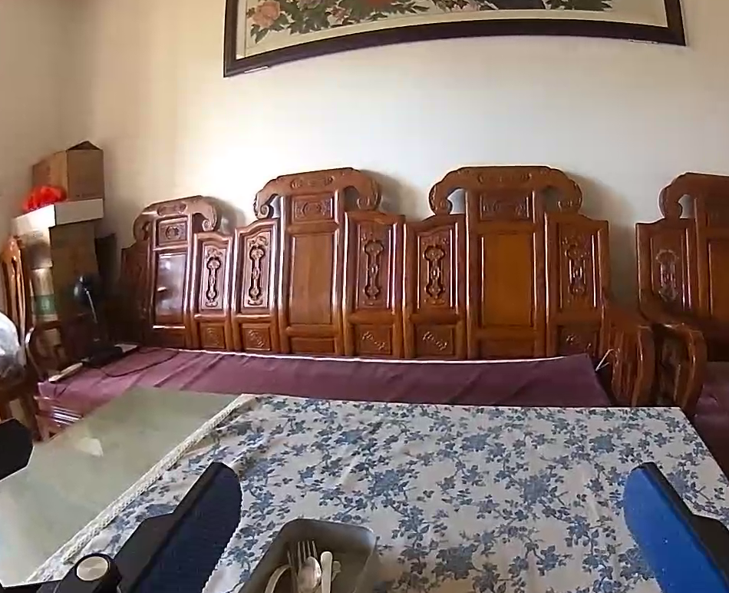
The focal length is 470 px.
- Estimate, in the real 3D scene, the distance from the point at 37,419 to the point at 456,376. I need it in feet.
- I'd say 5.6 feet.
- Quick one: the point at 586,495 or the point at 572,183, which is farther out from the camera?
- The point at 572,183 sits farther back.
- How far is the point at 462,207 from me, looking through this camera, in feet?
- About 5.2 feet from the camera.
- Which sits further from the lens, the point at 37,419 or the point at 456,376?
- The point at 37,419 is the more distant one.
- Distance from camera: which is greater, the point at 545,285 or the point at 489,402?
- The point at 545,285.
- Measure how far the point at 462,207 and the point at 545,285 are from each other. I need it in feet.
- Just about 1.3 feet.
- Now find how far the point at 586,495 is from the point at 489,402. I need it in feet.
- Roughly 1.9 feet.
